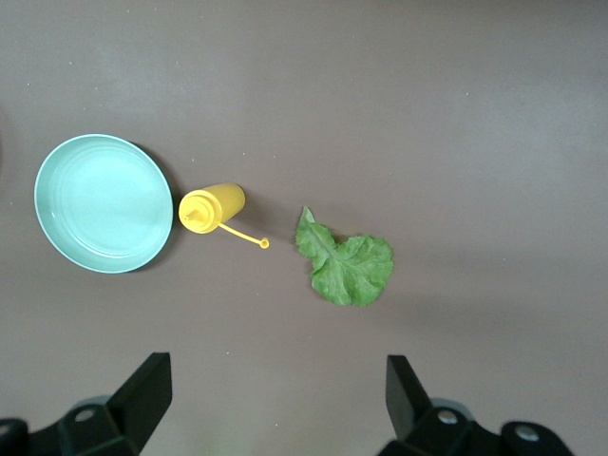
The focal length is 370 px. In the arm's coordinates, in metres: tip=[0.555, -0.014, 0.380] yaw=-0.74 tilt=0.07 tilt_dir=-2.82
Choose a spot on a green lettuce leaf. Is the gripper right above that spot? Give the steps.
Green lettuce leaf: at (351, 273)
Spot straight below the gripper: (305, 225)
Offset right in the image: about 0.068 m
Offset up in the image: about -0.071 m
Image right, in the arm's axes = (cos(yaw), sin(yaw)) = (cos(-0.74), sin(-0.74)) = (0.738, -0.674)
Image up, in the arm's axes = (-sin(yaw), cos(yaw)) = (0.674, 0.738)
Move = offset right * image right + offset up * image up = 0.068 * (0.738, -0.674) + (-0.071) * (0.674, 0.738) = (0.002, -0.098) m
New position = tip + move = (0.555, -0.014) + (0.002, -0.098) = (0.557, -0.112) m
Length of the move = sqrt(0.002^2 + (-0.098)^2) = 0.098 m
Lined up (within 0.02 m)? 0.098 >= 0.02, so no
